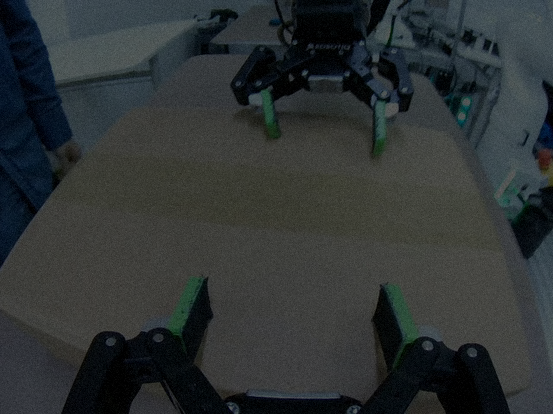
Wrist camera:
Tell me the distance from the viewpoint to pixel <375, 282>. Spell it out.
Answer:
Six inches
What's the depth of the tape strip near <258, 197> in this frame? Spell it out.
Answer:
Eight inches
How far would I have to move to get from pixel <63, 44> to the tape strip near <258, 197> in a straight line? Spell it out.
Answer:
Sixty-four inches
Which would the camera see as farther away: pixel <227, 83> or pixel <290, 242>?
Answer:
Pixel <227, 83>
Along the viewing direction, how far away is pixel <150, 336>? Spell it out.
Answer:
Four inches
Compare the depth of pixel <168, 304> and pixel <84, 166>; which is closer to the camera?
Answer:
Pixel <168, 304>
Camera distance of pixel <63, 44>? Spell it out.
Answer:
Forty-five inches
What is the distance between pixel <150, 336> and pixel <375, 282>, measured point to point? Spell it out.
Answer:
Four inches
